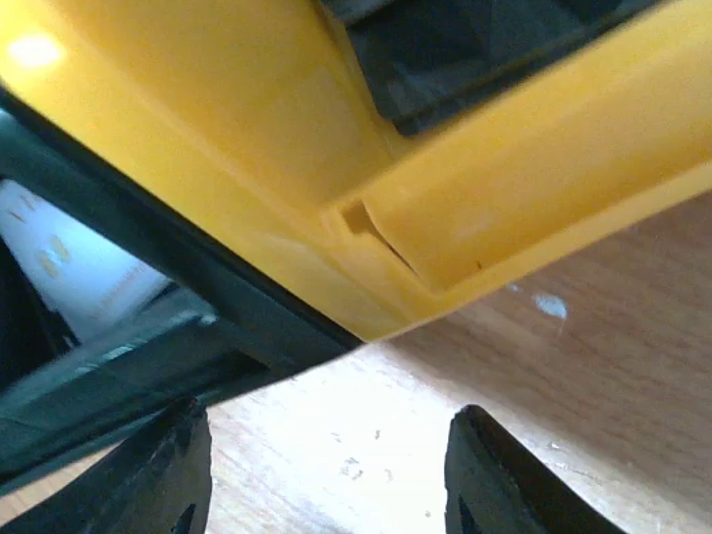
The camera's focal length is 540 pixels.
Judging by eye, the spot at (406, 104) is 4 inches from the camera.
Seen from the camera, the spot at (312, 480) lies at a depth of 5 inches.
The range from the camera to the spot at (105, 313) is 6 inches.
Out of the spot at (134, 329) and the spot at (414, 175), the one further from the camera is the spot at (134, 329).
Judging by eye, the spot at (679, 519) is 4 inches from the camera.
A straight line from the spot at (406, 104) to the spot at (312, 480) would be 4 inches long.
